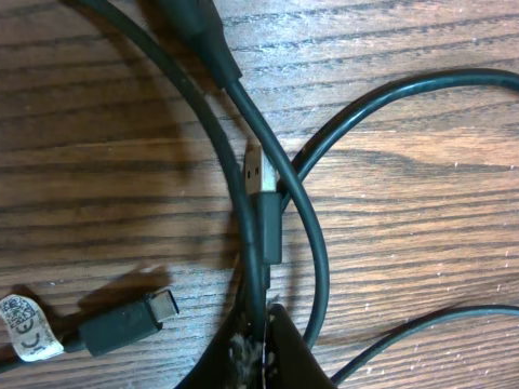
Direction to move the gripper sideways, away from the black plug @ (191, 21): right.
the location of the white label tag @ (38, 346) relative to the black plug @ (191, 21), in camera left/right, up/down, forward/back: 45 mm to the left, 81 mm down and 16 mm forward
